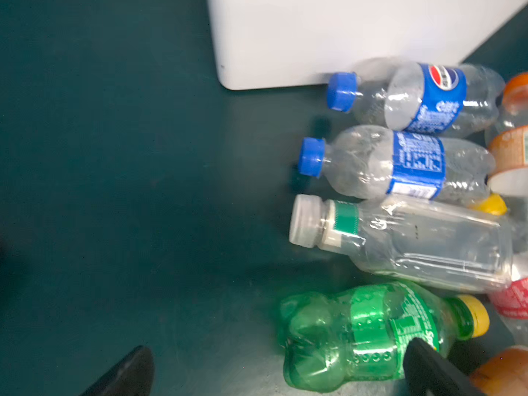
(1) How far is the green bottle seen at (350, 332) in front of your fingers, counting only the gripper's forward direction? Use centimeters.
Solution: 5.0 cm
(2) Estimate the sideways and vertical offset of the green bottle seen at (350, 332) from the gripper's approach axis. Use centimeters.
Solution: right: 5.1 cm and down: 5.4 cm
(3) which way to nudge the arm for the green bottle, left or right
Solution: right
